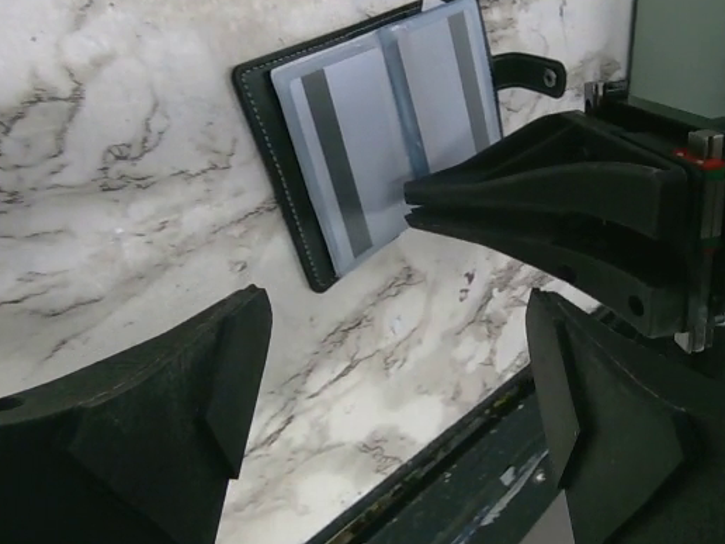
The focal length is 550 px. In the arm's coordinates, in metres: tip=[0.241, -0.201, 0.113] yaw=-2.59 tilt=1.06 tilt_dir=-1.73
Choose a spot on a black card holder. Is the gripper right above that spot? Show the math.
Black card holder: pixel (516, 70)
Going straight down, the gripper lands at: (211, 256)
Offset right in the image ≈ 0.173 m
Offset up in the image ≈ 0.085 m
Image right, in the arm's axes = (cos(yaw), sin(yaw)) = (cos(-2.59), sin(-2.59)) = (-0.852, -0.524)
Image up, in the arm's axes = (-sin(yaw), cos(yaw)) = (0.524, -0.852)
Move = offset right * image right + offset up * image up = 0.173 * (-0.852, -0.524) + 0.085 * (0.524, -0.852) = (-0.103, -0.163) m
Target = tip + move = (0.241, -0.201) + (-0.103, -0.163) = (0.138, -0.364) m
Distance to move = sqrt((-0.103)^2 + (-0.163)^2) = 0.193 m
Lined up (within 0.02 m)? 0.193 >= 0.02, so no
